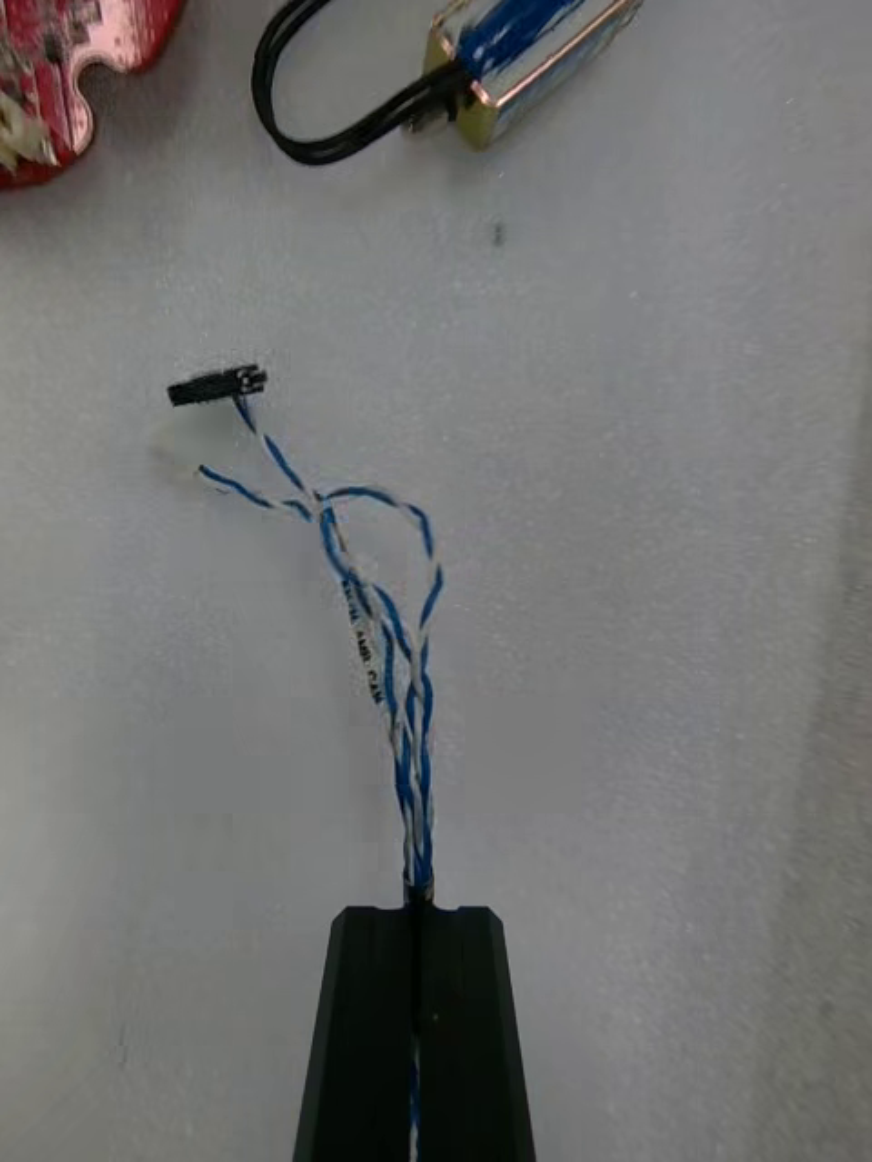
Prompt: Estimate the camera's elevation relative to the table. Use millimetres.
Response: ~122 millimeters

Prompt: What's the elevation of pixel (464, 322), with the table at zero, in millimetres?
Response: ~0 millimeters

